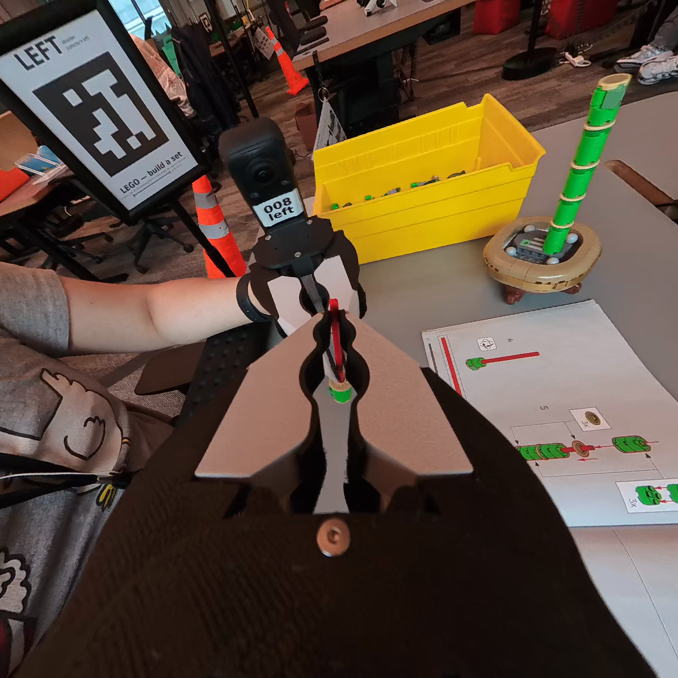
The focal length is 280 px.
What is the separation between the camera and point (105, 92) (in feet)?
1.786

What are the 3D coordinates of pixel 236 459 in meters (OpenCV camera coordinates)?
(-0.024, 0.029, 0.067)

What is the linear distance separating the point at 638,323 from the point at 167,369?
69.2 cm

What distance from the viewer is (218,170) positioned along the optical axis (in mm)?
3067

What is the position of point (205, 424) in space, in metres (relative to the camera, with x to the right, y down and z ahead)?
(-0.036, 0.023, 0.076)

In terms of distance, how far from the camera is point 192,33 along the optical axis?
2417 mm

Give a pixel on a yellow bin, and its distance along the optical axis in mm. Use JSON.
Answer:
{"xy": [422, 205], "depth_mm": 351}

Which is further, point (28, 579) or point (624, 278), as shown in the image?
point (624, 278)

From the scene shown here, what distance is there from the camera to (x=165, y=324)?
1.300ft

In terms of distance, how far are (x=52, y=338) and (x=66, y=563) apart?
236 mm

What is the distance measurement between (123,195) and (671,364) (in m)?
0.932

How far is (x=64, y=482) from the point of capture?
0.900 feet

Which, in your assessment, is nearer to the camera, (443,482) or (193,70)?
(443,482)

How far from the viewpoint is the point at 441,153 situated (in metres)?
0.481

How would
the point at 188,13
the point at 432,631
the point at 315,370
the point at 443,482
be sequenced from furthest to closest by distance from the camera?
the point at 188,13 > the point at 315,370 > the point at 443,482 > the point at 432,631

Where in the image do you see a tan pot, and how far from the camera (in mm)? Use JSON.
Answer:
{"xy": [543, 253], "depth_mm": 286}

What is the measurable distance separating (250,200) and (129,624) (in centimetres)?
23.8

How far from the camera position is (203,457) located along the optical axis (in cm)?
6.8

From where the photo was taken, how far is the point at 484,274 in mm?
359

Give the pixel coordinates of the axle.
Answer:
(337, 345)
